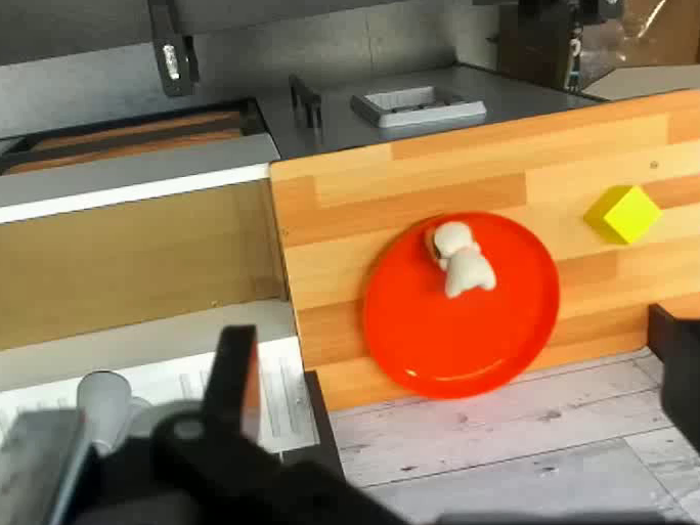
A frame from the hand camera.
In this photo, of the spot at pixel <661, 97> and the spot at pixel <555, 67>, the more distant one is the spot at pixel <555, 67>.
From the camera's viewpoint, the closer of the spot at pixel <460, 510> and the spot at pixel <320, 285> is the spot at pixel <460, 510>.
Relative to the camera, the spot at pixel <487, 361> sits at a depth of 69.9 cm.
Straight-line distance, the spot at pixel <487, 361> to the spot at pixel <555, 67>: 38.8 cm.
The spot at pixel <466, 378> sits 69.9 cm from the camera.
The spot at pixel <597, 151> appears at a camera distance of 65.9 cm.
